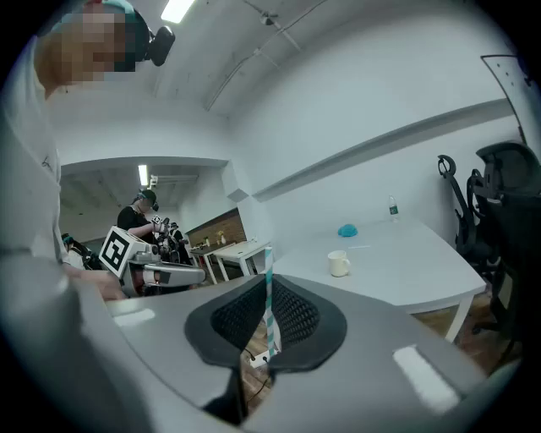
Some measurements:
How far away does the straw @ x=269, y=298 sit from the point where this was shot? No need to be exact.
Somewhere near 0.1 meters.
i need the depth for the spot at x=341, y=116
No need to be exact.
Close to 1.0 meters.
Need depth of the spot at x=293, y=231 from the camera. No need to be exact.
It's 1.8 meters away.
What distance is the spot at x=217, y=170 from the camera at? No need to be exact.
2.6 meters, roughly.
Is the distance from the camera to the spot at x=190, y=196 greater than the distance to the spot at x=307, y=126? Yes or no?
Yes
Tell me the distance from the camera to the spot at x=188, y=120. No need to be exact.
Estimated at 1.5 meters.
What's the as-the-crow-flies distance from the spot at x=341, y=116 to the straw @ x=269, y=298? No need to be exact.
Straight line: 1.5 meters.
